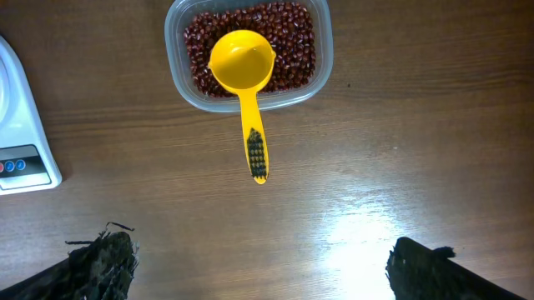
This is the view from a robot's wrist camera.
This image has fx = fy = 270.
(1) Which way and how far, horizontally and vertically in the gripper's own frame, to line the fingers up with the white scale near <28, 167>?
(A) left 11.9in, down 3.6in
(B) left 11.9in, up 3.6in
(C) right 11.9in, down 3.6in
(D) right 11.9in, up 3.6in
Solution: (A) left 11.9in, down 3.6in
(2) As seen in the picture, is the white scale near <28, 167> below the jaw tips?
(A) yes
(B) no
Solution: (B) no
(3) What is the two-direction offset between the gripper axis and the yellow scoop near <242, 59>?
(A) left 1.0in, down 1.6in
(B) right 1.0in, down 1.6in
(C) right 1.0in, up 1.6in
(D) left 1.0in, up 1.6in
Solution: (D) left 1.0in, up 1.6in
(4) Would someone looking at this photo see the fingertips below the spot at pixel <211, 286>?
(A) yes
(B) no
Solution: (B) no
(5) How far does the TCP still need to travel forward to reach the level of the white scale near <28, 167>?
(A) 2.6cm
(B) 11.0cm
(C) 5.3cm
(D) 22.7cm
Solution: (D) 22.7cm
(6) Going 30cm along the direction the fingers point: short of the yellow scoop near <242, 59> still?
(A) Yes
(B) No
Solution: (B) No
